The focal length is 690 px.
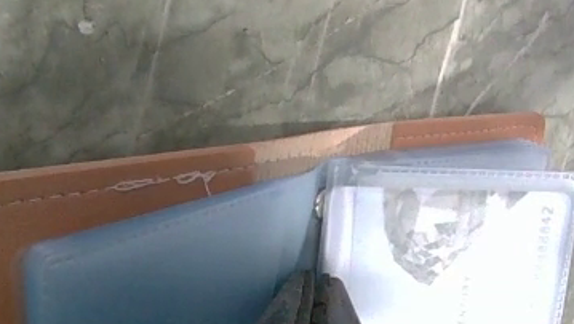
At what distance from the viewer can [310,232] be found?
14.7cm

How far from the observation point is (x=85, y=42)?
4.36 inches

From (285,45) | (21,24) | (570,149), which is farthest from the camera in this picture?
(570,149)

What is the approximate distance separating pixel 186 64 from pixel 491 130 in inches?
3.64

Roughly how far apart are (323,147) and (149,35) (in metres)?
0.04

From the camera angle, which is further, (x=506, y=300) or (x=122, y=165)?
(x=506, y=300)

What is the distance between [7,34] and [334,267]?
7.8 centimetres

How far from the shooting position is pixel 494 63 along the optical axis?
18.2 centimetres

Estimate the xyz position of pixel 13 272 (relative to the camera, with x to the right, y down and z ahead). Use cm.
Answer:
(-4.1, 1.7, 10.8)

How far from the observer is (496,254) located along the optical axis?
147 mm

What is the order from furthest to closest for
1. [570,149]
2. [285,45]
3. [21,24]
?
1. [570,149]
2. [285,45]
3. [21,24]

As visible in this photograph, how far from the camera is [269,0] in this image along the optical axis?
13.1cm

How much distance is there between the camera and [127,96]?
0.12 meters

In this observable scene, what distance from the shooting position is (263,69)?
134 millimetres

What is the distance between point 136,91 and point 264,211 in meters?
0.03

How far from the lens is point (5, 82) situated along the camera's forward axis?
10.5cm

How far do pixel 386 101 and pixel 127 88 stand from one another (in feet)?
0.21

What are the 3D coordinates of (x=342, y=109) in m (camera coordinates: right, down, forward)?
(0.012, -0.011, 0.150)

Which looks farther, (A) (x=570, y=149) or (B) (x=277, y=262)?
(A) (x=570, y=149)

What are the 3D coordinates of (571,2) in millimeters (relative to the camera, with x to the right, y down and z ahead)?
(83, -47, 198)

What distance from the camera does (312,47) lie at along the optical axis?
140mm

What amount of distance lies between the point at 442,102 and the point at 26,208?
0.339 ft

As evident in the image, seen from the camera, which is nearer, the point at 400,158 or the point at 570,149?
the point at 400,158
